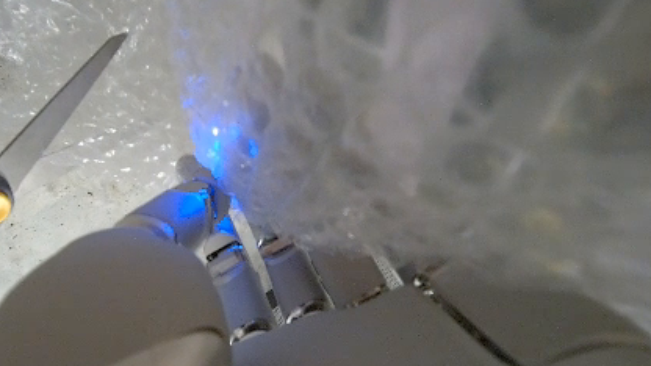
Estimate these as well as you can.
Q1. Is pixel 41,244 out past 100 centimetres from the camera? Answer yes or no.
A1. No.

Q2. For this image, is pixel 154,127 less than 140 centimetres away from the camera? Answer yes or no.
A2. Yes.

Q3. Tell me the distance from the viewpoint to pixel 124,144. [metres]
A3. About 0.742 metres.

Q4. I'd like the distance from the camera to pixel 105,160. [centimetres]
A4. About 72.7 centimetres.

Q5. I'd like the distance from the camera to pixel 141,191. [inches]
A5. About 32.3 inches.

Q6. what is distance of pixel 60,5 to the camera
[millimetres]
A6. About 560 millimetres.

